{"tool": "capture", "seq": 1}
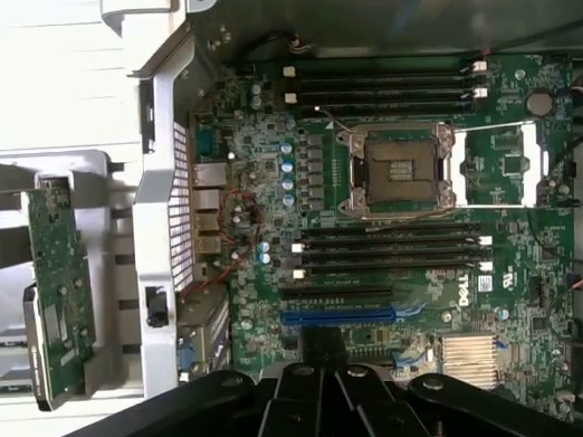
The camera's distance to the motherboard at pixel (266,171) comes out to 358 millimeters.
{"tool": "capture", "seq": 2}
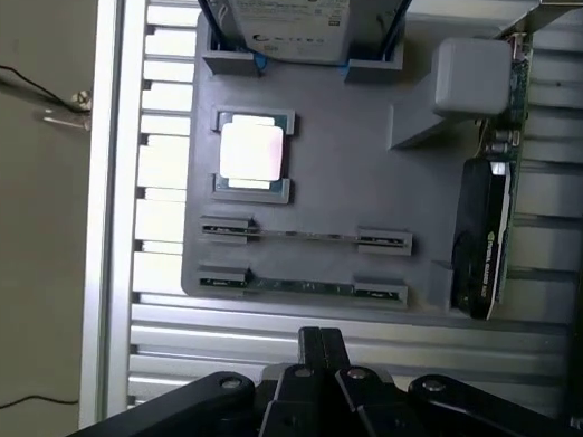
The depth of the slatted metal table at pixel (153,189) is 331 millimeters.
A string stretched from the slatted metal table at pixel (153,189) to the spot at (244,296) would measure 106 millimeters.
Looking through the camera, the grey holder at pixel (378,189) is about 315 millimeters away.
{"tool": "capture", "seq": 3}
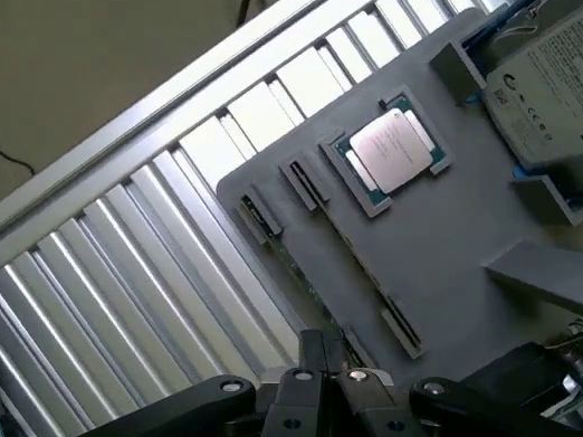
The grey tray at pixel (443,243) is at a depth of 287 millimeters.
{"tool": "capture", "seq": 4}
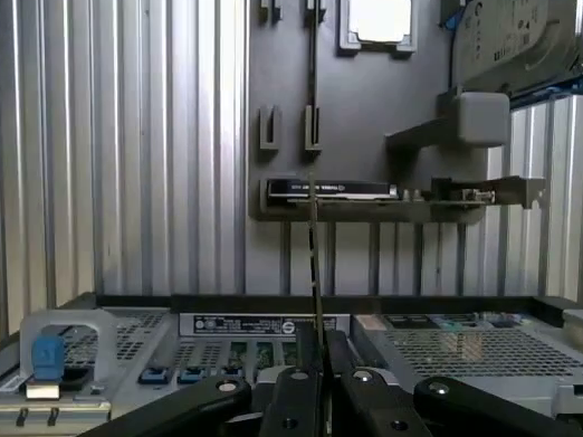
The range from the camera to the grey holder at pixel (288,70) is 367 millimeters.
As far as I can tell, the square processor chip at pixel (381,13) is 357 millimeters from the camera.
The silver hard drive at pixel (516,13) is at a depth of 287 millimeters.
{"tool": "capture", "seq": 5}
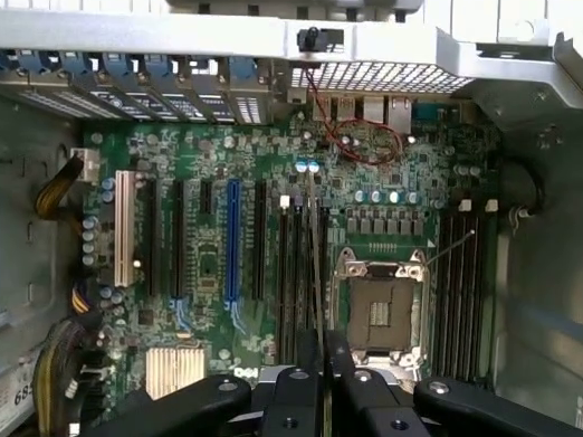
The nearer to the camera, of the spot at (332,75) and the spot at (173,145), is the spot at (332,75).
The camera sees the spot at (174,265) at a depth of 333 millimeters.
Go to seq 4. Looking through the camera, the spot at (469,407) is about 92 millimeters away.
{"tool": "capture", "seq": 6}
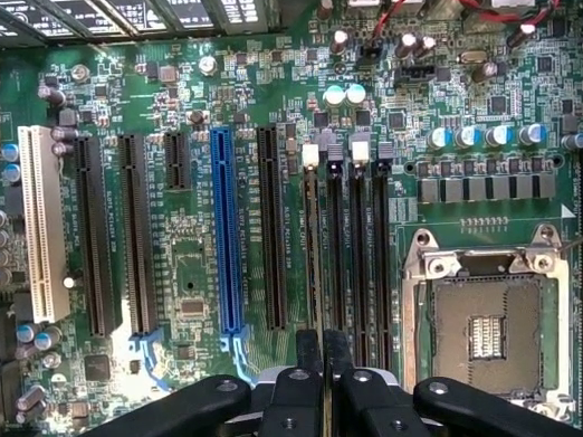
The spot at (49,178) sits 193 millimeters from the camera.
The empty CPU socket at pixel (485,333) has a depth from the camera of 203 millimeters.
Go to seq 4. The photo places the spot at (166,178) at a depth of 374 millimeters.
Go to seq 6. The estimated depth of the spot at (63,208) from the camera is 202 millimeters.
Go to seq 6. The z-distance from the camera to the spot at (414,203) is 201 millimeters.
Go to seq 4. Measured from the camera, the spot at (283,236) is 387 millimeters away.
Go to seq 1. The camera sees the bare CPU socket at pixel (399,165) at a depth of 357 millimeters.
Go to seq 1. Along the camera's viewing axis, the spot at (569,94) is 357 millimeters out.
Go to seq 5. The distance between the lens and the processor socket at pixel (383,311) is 347 millimeters.
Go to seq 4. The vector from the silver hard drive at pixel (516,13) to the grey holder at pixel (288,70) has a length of 170 millimeters.
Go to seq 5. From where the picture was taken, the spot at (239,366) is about 347 millimeters away.
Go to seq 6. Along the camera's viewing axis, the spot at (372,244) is 201 millimeters out.
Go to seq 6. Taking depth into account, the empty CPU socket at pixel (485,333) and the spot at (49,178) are 210 millimeters apart.
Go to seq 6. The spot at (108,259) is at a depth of 203 millimeters.
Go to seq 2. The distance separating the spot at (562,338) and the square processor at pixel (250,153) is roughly 267 millimeters.
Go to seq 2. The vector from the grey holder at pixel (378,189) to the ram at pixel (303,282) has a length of 85 millimeters.
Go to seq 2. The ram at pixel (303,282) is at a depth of 315 millimeters.
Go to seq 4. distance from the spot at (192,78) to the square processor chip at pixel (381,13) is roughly 164 millimeters
